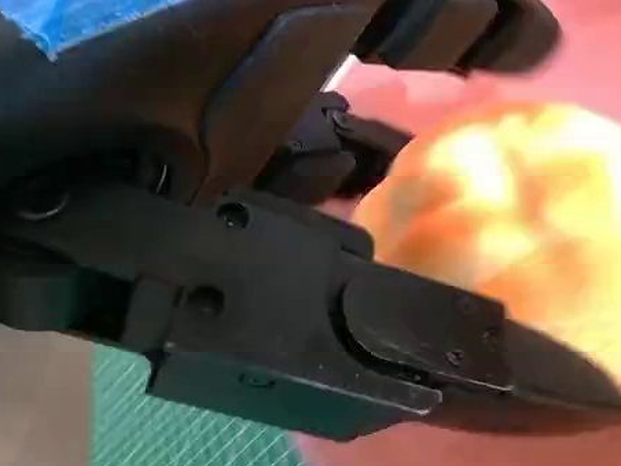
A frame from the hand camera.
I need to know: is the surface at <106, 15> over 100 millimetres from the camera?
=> no
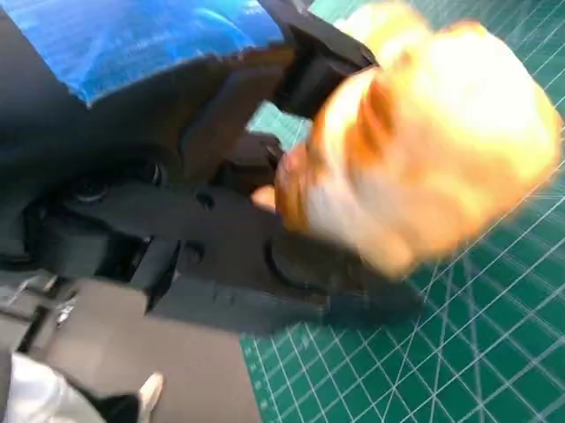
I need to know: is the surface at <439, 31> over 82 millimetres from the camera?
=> yes
